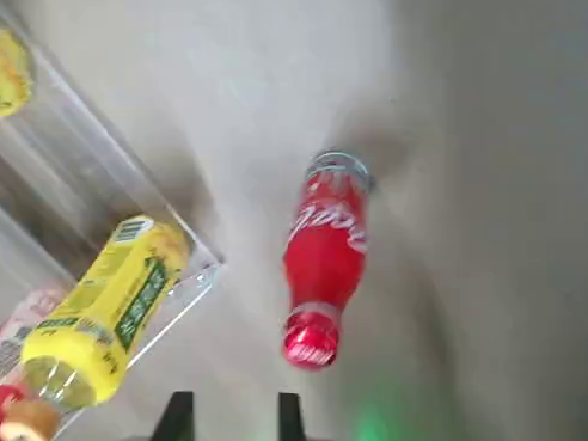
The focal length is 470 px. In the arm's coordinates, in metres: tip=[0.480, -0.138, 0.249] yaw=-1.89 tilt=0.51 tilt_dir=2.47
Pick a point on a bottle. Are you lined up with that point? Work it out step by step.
Bottle: pixel (324, 258)
Going straight down, the gripper lands at: (317, 147)
Offset right in the image ≈ 0.019 m
Offset up in the image ≈ -0.004 m
Image right, in the arm's axes = (cos(yaw), sin(yaw)) = (cos(-1.89), sin(-1.89)) = (-0.314, -0.949)
Image up, in the arm's axes = (-sin(yaw), cos(yaw)) = (0.949, -0.314)
Move = offset right * image right + offset up * image up = 0.019 * (-0.314, -0.949) + (-0.004) * (0.949, -0.314) = (-0.010, -0.017) m
New position = tip + move = (0.480, -0.138) + (-0.010, -0.017) = (0.470, -0.155) m
Distance to move = sqrt((-0.010)^2 + (-0.017)^2) = 0.01972 m
Lined up (within 0.02 m)? 0.01972 < 0.02, so yes
